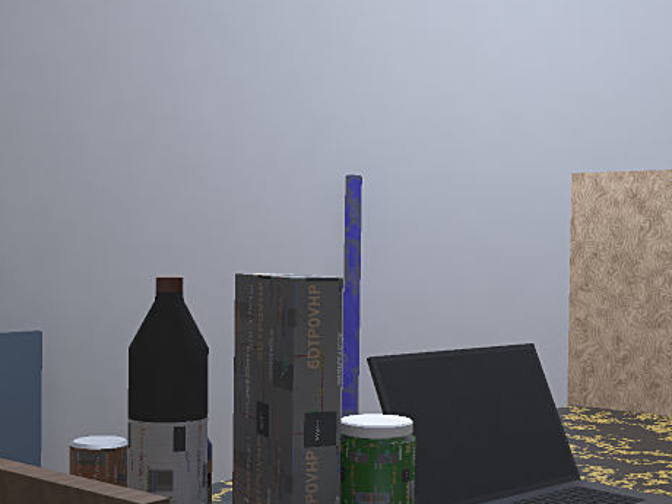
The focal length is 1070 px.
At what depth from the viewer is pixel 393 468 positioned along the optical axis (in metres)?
1.160

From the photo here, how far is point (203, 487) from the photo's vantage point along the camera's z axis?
118.8 centimetres

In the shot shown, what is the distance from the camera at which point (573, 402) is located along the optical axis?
2419 millimetres

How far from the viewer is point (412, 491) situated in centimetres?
118.3

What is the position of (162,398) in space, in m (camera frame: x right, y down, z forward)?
(-0.187, 0.158, 1.156)

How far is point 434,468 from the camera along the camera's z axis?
138.2 cm

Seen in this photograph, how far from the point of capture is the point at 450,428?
1.433 metres

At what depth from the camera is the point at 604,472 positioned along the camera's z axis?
1.675 m

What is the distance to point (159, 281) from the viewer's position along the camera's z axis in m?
1.187

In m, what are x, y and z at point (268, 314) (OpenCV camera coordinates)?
(-0.077, 0.072, 1.218)

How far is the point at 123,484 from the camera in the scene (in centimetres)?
121.8

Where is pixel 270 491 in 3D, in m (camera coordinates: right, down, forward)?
(-0.073, 0.271, 1.204)

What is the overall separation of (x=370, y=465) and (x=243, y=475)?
0.655 feet
